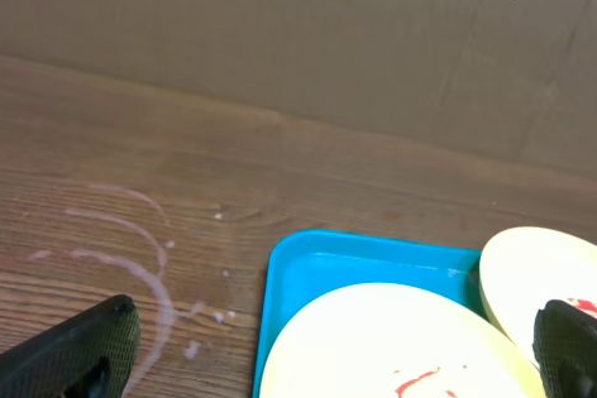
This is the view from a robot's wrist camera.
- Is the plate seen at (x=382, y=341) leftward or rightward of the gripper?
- Right.
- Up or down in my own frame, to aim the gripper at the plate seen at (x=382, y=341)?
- Down.
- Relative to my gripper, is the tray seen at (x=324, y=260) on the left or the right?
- Left.
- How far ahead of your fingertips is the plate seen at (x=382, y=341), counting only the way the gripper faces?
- Around 13.4 cm.
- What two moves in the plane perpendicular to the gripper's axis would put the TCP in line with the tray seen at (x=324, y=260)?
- Left 1.2 cm / down 15.0 cm.
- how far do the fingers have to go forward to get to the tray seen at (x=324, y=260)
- Around 21.2 cm.
